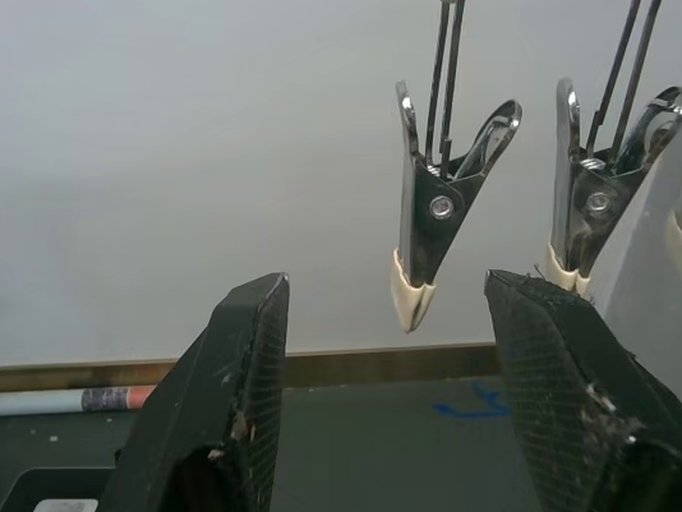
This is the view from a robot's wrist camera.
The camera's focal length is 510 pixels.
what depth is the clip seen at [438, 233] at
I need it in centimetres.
17.1 centimetres from the camera.
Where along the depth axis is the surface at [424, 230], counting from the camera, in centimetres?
Its depth is about 17.0 centimetres.
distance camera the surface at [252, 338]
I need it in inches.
About 2.9 inches from the camera.
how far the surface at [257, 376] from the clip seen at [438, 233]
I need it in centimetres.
Looks like 11.1 centimetres.
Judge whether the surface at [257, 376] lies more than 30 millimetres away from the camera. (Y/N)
Y.
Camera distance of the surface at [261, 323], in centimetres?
Maybe 7.7 centimetres.
